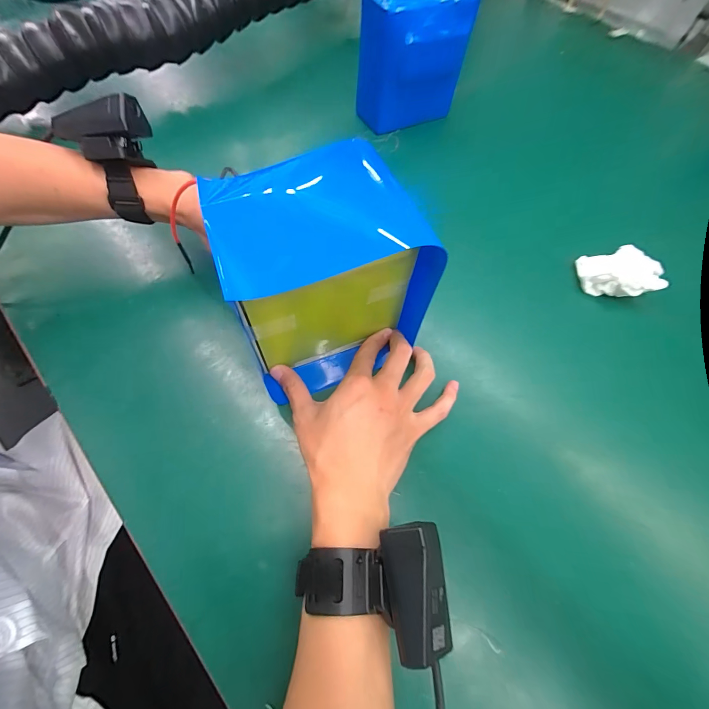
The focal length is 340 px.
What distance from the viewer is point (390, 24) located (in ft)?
1.342

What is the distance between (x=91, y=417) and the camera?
0.300 metres

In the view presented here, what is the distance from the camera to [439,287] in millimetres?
889

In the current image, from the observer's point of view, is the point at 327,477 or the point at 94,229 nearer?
the point at 327,477

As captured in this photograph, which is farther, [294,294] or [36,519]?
[36,519]

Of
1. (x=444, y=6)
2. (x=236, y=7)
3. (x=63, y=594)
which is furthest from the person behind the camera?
(x=236, y=7)

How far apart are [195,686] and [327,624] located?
0.263 m

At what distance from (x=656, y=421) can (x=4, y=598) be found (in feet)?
3.120

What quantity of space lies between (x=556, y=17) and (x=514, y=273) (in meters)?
0.583

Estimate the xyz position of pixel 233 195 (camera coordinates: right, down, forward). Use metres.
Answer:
(-0.090, -0.118, 0.252)

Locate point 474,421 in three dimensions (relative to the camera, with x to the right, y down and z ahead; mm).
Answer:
(302, 168, 849)

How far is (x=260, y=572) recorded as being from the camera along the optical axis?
254 mm

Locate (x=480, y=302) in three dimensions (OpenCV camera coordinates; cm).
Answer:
(32.2, -13.2, 86.1)

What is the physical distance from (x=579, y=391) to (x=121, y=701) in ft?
2.920

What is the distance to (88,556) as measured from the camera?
13.76 inches

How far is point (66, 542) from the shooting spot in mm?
351

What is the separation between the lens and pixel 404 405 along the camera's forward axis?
297mm

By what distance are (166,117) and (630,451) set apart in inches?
41.00

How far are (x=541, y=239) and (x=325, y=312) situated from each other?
0.704 m

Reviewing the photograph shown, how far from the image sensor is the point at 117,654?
0.326 meters

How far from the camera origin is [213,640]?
0.232 metres

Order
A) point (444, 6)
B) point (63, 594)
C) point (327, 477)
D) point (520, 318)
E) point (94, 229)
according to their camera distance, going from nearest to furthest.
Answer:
point (327, 477), point (63, 594), point (444, 6), point (94, 229), point (520, 318)

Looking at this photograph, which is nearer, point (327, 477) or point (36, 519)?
point (327, 477)
